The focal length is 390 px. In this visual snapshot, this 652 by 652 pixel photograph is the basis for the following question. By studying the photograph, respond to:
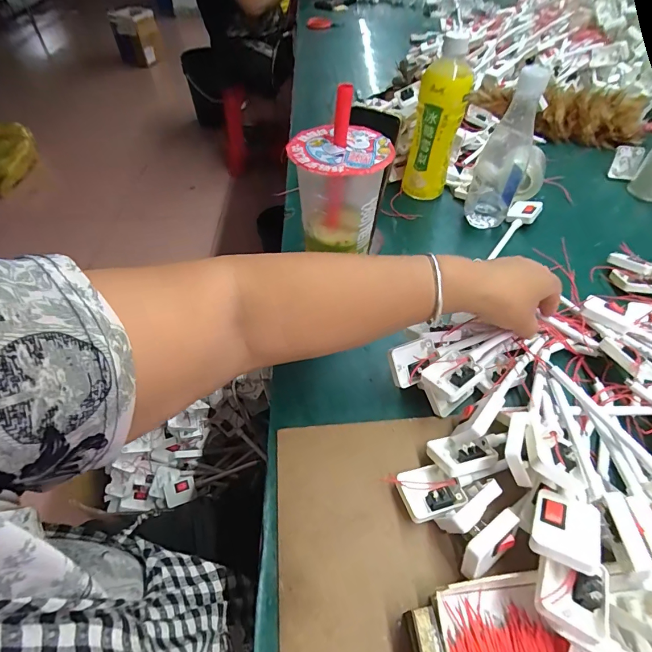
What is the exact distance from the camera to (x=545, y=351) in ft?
1.28

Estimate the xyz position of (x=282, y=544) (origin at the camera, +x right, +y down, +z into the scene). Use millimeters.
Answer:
(-33, 168, 298)

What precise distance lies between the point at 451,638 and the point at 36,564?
0.25 m

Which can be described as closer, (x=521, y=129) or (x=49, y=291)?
(x=49, y=291)

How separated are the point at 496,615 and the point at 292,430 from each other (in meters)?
0.20

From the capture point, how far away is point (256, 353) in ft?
0.91

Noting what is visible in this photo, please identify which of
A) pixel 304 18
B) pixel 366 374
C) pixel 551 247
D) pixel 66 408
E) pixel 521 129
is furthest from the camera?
pixel 304 18

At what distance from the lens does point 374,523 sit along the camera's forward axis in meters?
0.31

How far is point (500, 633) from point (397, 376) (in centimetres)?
19.5

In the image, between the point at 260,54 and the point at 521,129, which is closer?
the point at 521,129

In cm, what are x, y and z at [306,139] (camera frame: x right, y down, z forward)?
(-1.7, -16.3, 34.1)

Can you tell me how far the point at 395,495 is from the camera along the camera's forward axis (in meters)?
0.32

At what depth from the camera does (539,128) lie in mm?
715

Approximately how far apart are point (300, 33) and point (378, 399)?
4.231ft

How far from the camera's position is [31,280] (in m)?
0.17

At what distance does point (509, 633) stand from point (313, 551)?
140 mm

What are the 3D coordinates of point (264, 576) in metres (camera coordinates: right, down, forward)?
(-0.045, 0.184, 0.286)

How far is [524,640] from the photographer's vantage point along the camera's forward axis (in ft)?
0.84

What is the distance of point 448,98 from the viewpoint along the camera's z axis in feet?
1.58

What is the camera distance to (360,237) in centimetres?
37.5

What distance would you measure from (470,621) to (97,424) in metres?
0.27

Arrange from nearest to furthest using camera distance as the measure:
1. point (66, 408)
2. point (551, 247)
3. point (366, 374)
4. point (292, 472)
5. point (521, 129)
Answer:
point (66, 408)
point (292, 472)
point (366, 374)
point (521, 129)
point (551, 247)

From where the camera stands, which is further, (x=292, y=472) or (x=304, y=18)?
(x=304, y=18)
